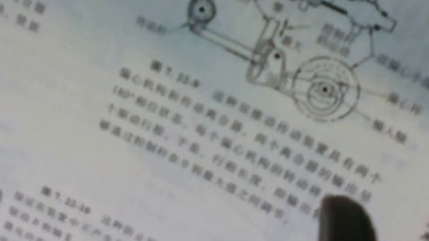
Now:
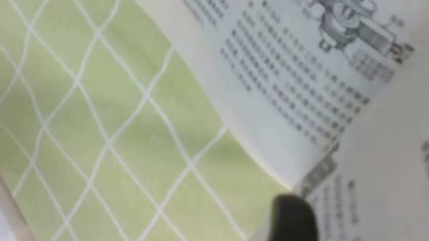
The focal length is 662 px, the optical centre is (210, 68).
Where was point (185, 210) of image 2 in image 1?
out of view
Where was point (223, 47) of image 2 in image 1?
out of view
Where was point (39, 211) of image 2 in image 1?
out of view
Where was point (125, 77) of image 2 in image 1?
out of view
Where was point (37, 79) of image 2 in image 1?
out of view
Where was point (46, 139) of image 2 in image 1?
out of view
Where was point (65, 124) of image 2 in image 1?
out of view
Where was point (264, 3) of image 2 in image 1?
out of view
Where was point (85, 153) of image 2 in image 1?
out of view
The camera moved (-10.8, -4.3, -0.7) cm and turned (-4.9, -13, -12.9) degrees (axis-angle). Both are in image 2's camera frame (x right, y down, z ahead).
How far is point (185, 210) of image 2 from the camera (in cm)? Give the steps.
In image 1: out of view, so can't triangulate
Estimated depth ≈ 34.6 cm
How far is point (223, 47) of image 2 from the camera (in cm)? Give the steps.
In image 1: out of view, so can't triangulate
Estimated depth ≈ 29.8 cm
